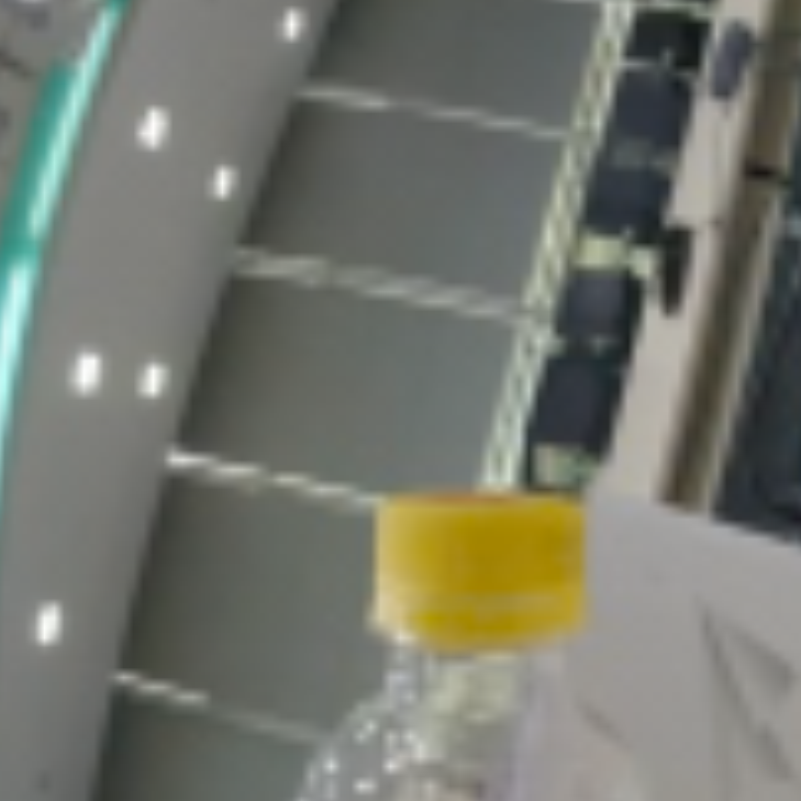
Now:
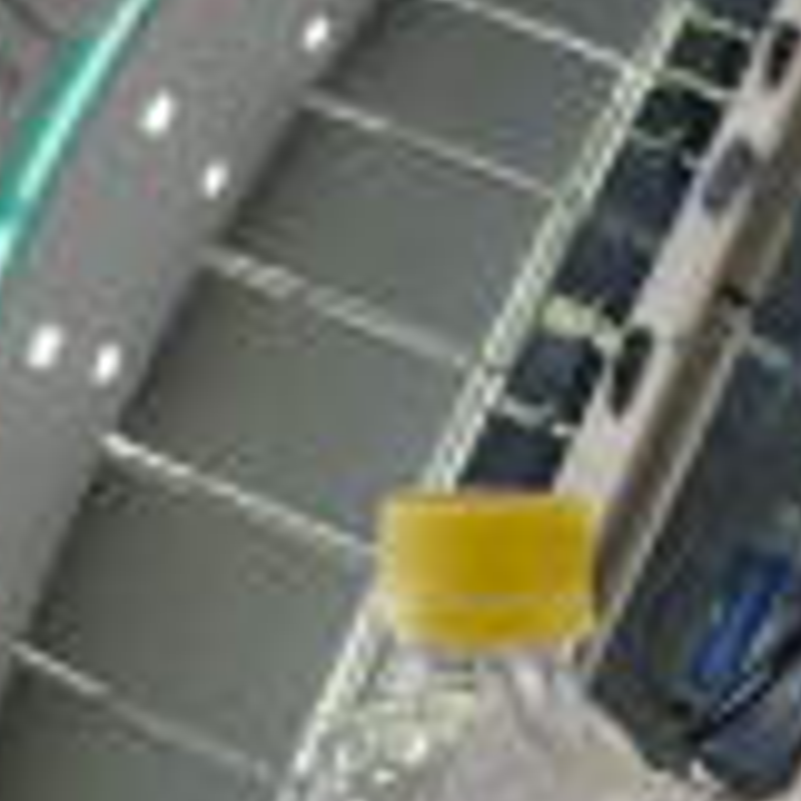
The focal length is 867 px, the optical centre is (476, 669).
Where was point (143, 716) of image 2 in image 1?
[253, 721]
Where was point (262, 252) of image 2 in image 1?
[286, 245]
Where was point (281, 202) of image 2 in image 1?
[295, 194]
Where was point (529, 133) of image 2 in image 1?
[525, 83]
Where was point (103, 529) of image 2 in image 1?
[181, 543]
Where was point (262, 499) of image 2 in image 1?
[334, 486]
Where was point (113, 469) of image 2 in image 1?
[180, 483]
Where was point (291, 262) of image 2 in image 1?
[318, 249]
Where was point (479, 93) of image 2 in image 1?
[468, 53]
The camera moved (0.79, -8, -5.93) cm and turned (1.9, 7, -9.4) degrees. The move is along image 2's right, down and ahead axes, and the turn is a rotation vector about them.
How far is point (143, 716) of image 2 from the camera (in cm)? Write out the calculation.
In image 1: (253, 721)
Lens distortion: too large to triangulate
Depth by eye ~ 499.5 cm
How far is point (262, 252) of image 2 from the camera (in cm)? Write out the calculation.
In image 1: (286, 245)
Lens distortion: too large to triangulate
Depth by eye ~ 493.8 cm
